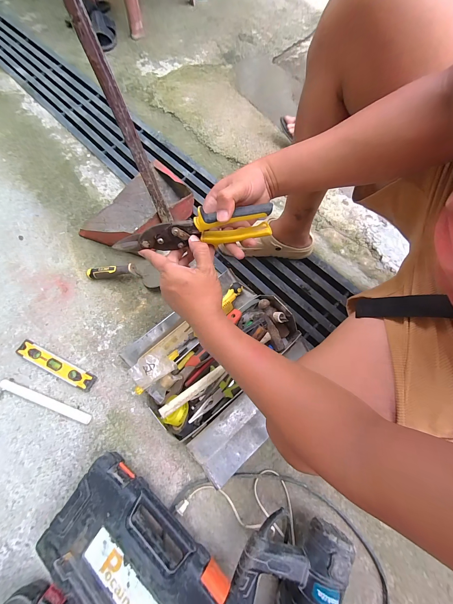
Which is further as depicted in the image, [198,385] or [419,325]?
[198,385]

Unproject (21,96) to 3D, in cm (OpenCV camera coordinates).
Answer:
(-85.5, -85.5, 100.0)

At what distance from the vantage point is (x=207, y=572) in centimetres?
38.4

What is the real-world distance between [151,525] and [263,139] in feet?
4.063

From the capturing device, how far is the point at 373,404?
30.8cm

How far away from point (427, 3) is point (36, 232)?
3.187 ft

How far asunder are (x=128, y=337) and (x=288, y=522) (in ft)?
1.794

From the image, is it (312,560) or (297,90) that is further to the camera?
(297,90)

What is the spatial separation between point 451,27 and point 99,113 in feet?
3.662

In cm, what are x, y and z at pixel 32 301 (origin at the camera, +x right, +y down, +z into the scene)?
(-54.1, -0.1, 66.8)

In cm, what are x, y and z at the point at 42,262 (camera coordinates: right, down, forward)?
(-54.9, -11.9, 71.7)

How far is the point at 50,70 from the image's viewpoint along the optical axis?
106.3cm

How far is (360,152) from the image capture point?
1.020 ft

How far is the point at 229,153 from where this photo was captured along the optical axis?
922 millimetres

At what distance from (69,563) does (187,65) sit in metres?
1.743

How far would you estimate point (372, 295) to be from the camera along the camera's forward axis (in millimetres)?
429

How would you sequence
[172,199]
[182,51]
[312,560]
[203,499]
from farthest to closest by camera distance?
1. [182,51]
2. [172,199]
3. [203,499]
4. [312,560]

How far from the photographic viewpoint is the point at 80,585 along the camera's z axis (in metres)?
0.395

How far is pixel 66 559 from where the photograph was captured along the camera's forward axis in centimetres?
41.4

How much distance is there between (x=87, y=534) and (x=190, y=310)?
17.99 inches

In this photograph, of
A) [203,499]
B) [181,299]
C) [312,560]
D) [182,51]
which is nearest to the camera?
[181,299]

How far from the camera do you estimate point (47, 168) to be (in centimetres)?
86.4

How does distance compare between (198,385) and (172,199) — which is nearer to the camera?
(198,385)
